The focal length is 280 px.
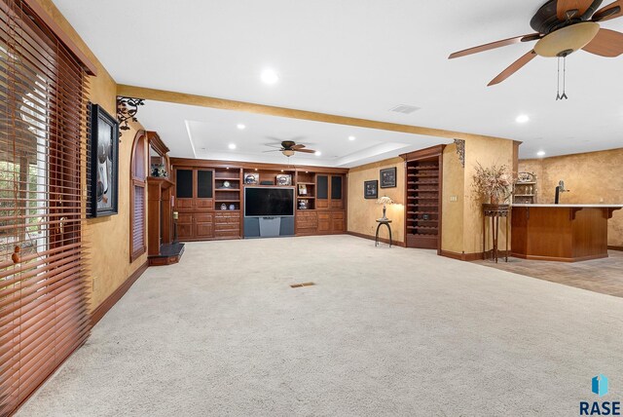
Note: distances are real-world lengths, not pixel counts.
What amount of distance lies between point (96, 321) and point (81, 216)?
40.2 inches

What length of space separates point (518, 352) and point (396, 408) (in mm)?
1247

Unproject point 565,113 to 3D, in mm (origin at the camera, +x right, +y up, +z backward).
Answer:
(3909, 1463, -4344)

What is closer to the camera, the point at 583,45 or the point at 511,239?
the point at 583,45

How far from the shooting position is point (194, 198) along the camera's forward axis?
8.20m

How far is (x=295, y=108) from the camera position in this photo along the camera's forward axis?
13.8 ft

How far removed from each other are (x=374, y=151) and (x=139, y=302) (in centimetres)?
619

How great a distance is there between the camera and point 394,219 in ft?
25.4

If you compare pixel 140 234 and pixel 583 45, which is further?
pixel 140 234

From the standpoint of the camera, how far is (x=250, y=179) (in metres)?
8.94

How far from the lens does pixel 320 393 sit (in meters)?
1.66

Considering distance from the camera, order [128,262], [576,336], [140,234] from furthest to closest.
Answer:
1. [140,234]
2. [128,262]
3. [576,336]

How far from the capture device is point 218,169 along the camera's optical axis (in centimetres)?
866

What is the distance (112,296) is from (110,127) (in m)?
1.81

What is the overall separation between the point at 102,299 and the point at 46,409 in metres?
1.52

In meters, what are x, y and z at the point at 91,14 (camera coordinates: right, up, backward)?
(-1.62, 1.44, -2.08)

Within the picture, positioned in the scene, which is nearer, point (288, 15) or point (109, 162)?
point (288, 15)

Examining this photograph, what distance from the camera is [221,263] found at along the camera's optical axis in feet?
17.0

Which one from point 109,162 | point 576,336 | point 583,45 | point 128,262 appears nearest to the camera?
point 583,45

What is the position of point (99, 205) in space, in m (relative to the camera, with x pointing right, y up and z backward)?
(-2.05, 0.03, -2.72)

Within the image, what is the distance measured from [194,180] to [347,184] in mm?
5101

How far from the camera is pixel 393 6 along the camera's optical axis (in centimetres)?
200

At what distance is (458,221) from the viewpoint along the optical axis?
570 cm
